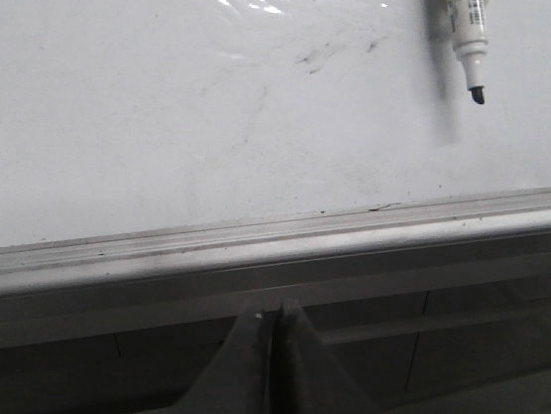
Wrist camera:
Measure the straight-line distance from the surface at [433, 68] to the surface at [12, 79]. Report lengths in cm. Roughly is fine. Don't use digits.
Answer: nineteen centimetres
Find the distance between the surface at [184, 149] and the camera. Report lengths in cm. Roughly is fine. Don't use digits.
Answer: twenty-two centimetres
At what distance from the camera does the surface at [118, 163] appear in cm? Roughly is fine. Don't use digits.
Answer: twenty-one centimetres
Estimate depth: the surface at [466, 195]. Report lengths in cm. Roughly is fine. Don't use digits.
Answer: twenty-three centimetres
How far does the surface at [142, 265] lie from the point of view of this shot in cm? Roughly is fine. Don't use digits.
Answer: twenty-one centimetres
